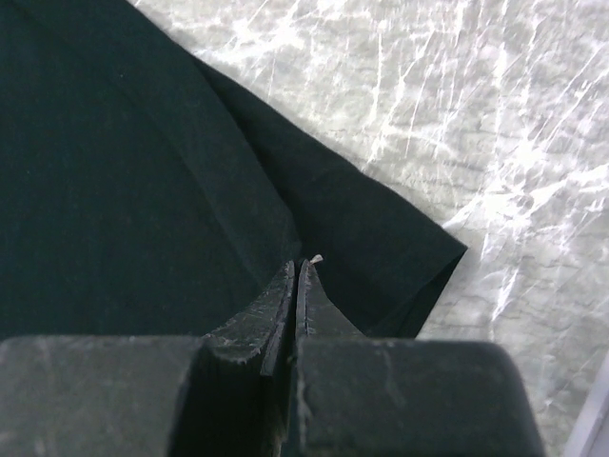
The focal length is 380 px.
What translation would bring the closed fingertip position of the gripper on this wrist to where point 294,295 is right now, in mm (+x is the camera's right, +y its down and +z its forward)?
(0, 2, -38)

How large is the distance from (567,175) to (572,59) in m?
0.068

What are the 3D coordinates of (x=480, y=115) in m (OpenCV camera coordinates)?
(0.101, -0.067, 0.224)

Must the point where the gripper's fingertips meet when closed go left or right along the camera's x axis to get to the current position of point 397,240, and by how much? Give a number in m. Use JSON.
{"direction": "right", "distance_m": 0.057}

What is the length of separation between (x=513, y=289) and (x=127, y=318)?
10.16 inches

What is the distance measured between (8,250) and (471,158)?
356 mm

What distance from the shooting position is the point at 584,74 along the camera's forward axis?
21.3 centimetres

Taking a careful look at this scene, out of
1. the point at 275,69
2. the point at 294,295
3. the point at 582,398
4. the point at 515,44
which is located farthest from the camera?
the point at 275,69

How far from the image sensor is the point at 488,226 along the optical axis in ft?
0.718

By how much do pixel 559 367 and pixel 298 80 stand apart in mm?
235

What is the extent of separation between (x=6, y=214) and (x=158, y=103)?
0.164 m

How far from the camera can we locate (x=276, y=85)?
25.7 cm

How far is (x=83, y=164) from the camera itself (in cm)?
28.6

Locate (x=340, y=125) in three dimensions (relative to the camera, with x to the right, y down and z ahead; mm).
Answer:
(18, -66, 244)

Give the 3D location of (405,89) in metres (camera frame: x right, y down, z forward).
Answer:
(0.059, -0.087, 0.236)

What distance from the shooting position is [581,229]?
8.16 inches

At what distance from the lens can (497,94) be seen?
223mm

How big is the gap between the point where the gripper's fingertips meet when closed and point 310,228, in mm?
94

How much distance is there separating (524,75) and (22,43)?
1.263ft

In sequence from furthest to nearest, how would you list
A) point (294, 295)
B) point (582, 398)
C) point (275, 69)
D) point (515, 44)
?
point (275, 69) → point (515, 44) → point (582, 398) → point (294, 295)

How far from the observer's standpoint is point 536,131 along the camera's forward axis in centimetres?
21.6

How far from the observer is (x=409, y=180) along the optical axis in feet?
0.759

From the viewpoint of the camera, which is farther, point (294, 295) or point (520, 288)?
point (520, 288)

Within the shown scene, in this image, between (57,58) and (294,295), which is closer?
(294,295)

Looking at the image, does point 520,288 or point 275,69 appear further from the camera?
point 275,69

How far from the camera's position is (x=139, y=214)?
0.889ft

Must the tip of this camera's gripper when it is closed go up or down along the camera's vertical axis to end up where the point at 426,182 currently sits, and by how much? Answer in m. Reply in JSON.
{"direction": "up", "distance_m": 0.045}
